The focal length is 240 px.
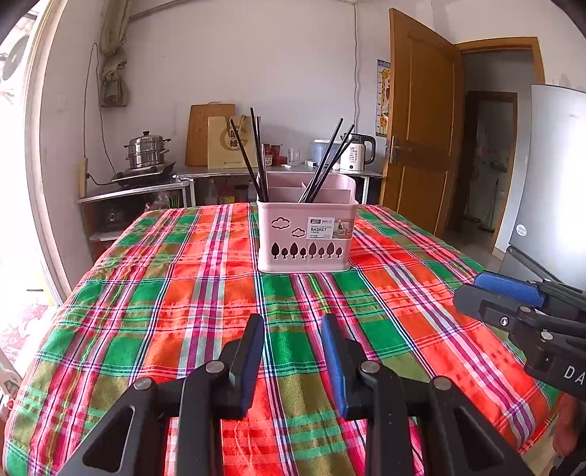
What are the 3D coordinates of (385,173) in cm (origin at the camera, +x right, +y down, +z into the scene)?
(58.4, -41.9, 143.8)

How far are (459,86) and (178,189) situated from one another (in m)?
2.20

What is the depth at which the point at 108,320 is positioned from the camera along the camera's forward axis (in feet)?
0.77

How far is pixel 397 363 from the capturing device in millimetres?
213

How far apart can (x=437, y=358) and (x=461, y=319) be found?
0.312ft

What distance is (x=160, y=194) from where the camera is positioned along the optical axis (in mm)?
1235

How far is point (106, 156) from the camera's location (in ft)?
4.14

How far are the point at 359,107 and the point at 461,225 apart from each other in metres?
2.47

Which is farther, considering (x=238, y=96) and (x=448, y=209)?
(x=448, y=209)

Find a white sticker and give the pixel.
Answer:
(321,228)

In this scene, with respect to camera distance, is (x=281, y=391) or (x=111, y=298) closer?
(x=281, y=391)

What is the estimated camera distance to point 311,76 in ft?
4.93

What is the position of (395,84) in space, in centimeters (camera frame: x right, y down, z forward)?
(62.8, -97.5, 119.6)

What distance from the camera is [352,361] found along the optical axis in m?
0.08

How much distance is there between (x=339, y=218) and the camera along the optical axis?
35.1cm

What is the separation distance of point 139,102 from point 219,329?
1.81 m

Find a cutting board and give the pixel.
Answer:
(202, 131)

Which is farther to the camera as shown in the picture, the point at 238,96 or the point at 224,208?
the point at 238,96

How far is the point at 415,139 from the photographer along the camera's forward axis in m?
1.39

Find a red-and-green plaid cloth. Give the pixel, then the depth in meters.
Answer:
(179, 297), 0.294 meters

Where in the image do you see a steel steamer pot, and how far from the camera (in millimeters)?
(147, 150), 1181 millimeters
